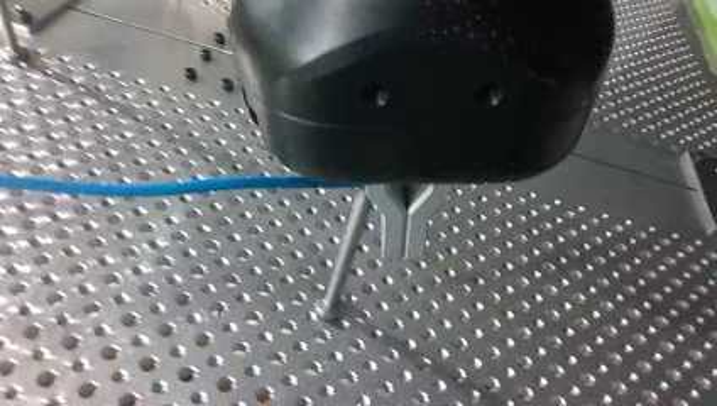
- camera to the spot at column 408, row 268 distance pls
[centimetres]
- Roughly 33.5 cm.
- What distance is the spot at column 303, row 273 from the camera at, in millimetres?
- The spot at column 303, row 273 sits about 321 mm away.
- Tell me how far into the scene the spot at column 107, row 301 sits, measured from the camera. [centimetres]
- About 27.8 cm from the camera.
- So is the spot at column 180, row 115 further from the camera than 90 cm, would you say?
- No
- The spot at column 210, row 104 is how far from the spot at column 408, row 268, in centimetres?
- 20.4 cm
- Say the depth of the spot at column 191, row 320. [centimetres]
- 28.2 cm from the camera.
